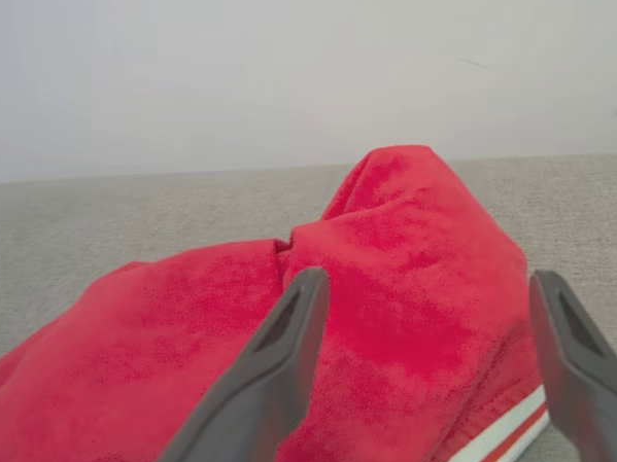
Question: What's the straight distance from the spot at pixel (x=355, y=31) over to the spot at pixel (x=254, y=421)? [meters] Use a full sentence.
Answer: From the spot at pixel (x=355, y=31) to the spot at pixel (x=254, y=421) it is 0.490 meters.

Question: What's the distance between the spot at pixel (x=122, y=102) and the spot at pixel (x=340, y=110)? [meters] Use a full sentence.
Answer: The real-world distance between the spot at pixel (x=122, y=102) and the spot at pixel (x=340, y=110) is approximately 0.259 meters.

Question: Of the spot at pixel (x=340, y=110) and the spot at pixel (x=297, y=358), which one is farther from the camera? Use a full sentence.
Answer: Of the spot at pixel (x=297, y=358) and the spot at pixel (x=340, y=110), the one farther from the camera is the spot at pixel (x=340, y=110).

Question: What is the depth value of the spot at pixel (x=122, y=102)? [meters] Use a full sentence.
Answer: Seen from the camera, the spot at pixel (x=122, y=102) lies at a depth of 0.639 meters.

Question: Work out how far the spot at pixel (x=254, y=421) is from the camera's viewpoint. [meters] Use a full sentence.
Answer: In this image, the depth of the spot at pixel (x=254, y=421) is roughly 0.080 meters.

